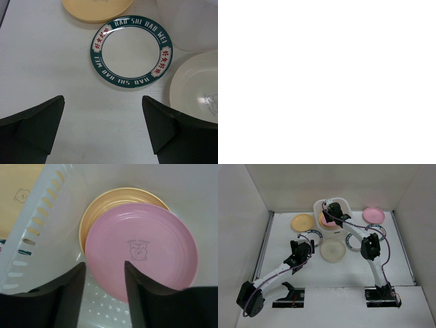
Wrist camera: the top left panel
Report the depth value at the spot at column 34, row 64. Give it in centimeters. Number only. 32.6
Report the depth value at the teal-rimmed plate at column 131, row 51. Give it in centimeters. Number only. 30.9
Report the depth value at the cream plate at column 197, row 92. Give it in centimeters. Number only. 26.7
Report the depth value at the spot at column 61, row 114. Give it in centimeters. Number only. 14.1
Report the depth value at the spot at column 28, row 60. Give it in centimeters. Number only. 33.1
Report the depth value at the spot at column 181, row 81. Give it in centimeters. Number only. 27.0
